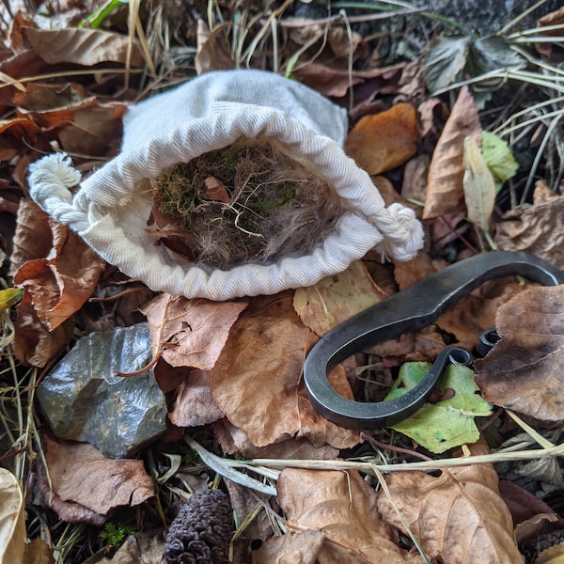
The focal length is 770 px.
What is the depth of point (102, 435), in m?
0.212
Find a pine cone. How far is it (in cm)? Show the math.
Pixel: (201, 530)
Edges: (180, 563), (223, 493)
Apparent span = √((223 − 180)² + (563 − 493)²) = 82 px
Actual span ≈ 2.0 cm
Depth = focal length × actual span ÷ apparent span = 770 × 2.0 ÷ 82 = 18.8 cm
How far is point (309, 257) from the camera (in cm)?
21.8
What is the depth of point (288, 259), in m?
0.219
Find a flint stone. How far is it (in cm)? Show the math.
Pixel: (105, 393)
Edges: (97, 447), (117, 327)
Apparent span = √((117 − 97)² + (447 − 327)²) = 122 px
Actual span ≈ 3.4 cm
Depth = focal length × actual span ÷ apparent span = 770 × 3.4 ÷ 122 = 21.5 cm
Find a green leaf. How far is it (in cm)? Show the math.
Pixel: (445, 412)
Edges: (399, 370), (477, 440)
Apparent span = √((477 − 399)² + (440 − 370)²) = 105 px
Actual span ≈ 2.8 cm
Depth = focal length × actual span ÷ apparent span = 770 × 2.8 ÷ 105 = 20.5 cm
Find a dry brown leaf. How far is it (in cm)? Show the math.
Pixel: (272, 378)
Edges: (245, 312), (315, 444)
Apparent span = √((315 − 245)² + (444 − 312)²) = 149 px
Actual span ≈ 4.1 cm
Depth = focal length × actual span ÷ apparent span = 770 × 4.1 ÷ 149 = 21.2 cm
